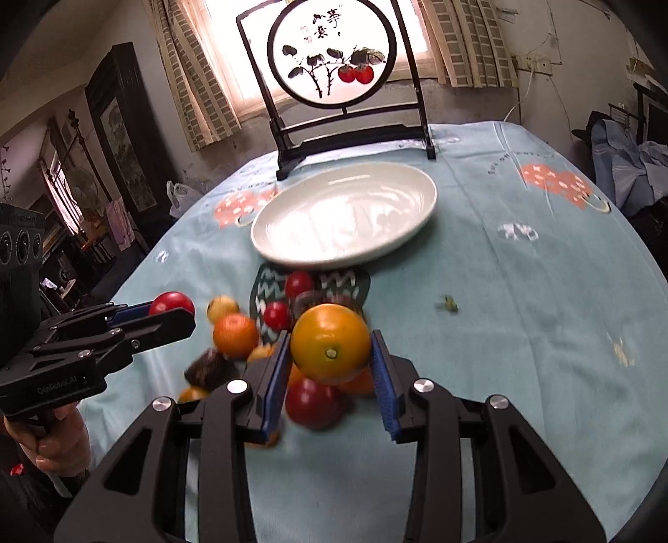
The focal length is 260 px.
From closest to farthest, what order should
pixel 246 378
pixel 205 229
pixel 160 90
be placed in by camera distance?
pixel 246 378 < pixel 205 229 < pixel 160 90

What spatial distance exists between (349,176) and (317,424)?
1.249ft

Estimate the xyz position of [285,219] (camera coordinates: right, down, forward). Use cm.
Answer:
(-7.0, -8.4, 39.0)

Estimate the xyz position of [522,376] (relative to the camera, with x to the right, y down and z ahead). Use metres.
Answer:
(0.137, 0.074, 0.135)

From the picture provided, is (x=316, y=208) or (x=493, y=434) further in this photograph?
(x=316, y=208)

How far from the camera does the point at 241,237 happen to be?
403 mm

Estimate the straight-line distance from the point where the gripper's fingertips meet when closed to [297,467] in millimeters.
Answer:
102

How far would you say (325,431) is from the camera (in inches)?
6.20

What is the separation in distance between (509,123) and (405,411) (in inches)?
30.64

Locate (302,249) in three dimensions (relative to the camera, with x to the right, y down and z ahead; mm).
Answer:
(-35, -29, 318)

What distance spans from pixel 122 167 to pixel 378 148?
1.800 m

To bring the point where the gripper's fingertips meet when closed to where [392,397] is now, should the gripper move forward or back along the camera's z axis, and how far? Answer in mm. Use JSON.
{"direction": "back", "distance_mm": 57}

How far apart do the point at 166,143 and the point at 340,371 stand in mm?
1870

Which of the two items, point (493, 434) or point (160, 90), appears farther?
point (160, 90)

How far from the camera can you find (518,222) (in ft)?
0.771

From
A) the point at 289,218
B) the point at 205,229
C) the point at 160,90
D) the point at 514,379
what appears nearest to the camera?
the point at 514,379

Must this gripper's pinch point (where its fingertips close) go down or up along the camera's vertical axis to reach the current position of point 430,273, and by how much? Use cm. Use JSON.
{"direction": "up", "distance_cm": 3.6}

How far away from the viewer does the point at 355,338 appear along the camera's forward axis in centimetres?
9.9

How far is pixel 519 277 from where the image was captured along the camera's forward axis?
0.630 feet

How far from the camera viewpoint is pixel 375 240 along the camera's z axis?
292 mm

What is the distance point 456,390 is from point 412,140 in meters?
0.597

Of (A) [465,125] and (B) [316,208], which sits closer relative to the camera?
(B) [316,208]

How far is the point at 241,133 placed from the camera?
3.949 feet

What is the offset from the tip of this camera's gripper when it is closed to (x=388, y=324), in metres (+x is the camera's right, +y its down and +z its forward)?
(0.048, 0.007, 0.083)

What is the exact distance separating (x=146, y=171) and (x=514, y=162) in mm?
1824

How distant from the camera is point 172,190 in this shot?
3.833 ft

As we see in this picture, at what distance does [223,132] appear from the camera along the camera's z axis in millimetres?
1099
